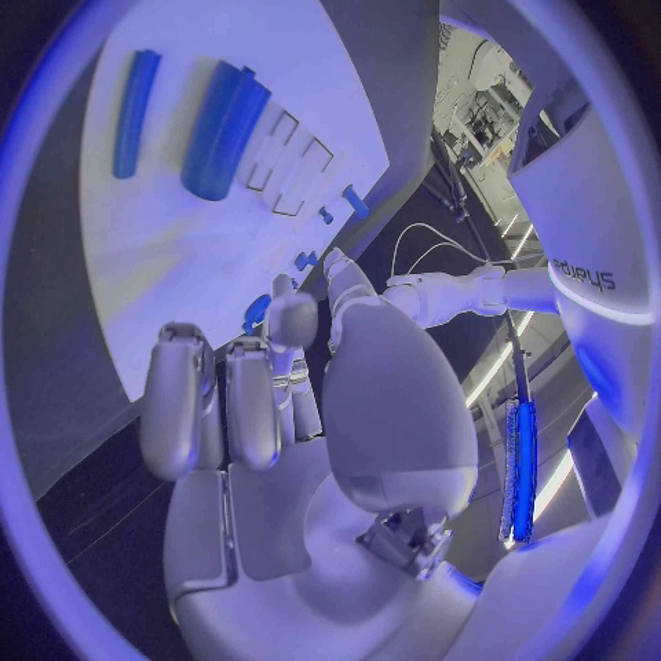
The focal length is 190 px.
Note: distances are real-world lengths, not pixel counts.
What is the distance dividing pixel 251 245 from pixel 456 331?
1267mm

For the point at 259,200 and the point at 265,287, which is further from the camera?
the point at 265,287

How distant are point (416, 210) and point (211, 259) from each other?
75.8 centimetres

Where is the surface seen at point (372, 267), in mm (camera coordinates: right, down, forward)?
(205, -211, 753)

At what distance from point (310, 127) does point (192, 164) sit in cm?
10.7

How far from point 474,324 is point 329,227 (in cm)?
121.1

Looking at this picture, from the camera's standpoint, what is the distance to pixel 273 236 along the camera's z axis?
21.8cm

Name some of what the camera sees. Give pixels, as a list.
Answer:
- cylinders (221, 131)

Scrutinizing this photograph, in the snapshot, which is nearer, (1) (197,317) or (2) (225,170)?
(2) (225,170)

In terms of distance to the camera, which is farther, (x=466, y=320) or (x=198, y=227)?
(x=466, y=320)

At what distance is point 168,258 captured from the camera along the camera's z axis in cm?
11.8

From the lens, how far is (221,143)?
0.07m

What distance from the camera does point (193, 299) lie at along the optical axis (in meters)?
0.18

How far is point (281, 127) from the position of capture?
10.0 cm

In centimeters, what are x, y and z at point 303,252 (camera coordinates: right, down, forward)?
(-3.5, -10.5, 30.4)

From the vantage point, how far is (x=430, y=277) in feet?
1.26

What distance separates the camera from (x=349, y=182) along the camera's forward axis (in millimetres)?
244

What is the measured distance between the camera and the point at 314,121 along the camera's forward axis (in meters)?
0.12
